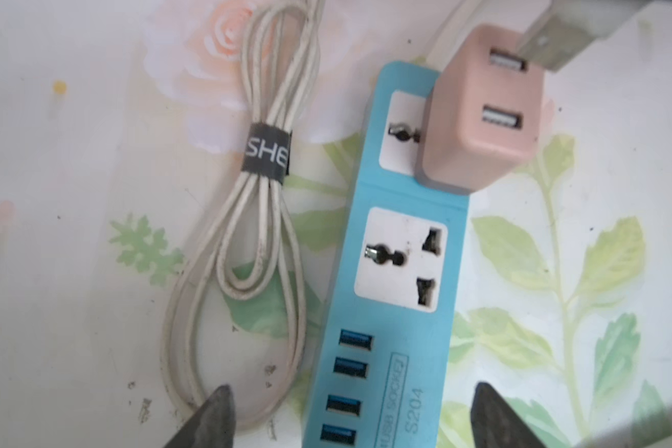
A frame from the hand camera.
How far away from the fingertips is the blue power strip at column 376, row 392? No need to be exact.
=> 4 cm
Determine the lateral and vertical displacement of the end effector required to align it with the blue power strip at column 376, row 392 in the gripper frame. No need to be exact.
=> right 1 cm; down 3 cm
